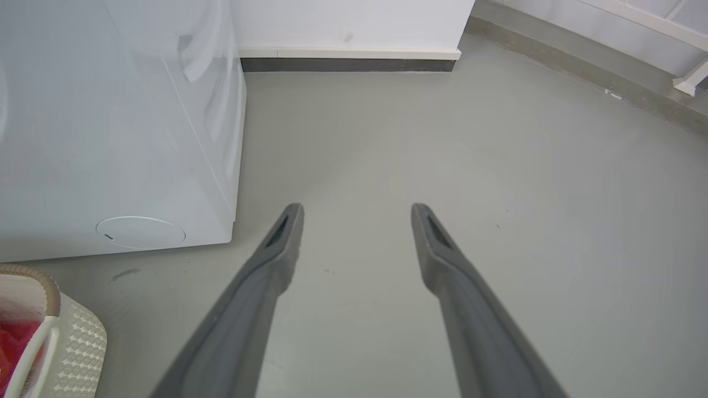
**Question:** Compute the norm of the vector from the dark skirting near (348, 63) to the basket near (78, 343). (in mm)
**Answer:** 873mm.

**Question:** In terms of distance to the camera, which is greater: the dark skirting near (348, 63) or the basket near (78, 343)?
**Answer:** The dark skirting.

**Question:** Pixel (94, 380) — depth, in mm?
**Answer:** 339mm.

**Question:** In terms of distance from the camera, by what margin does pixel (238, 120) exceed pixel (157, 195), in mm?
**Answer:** 283mm.

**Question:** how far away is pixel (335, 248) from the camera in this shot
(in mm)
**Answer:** 521mm.

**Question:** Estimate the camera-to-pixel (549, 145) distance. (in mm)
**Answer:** 761mm.

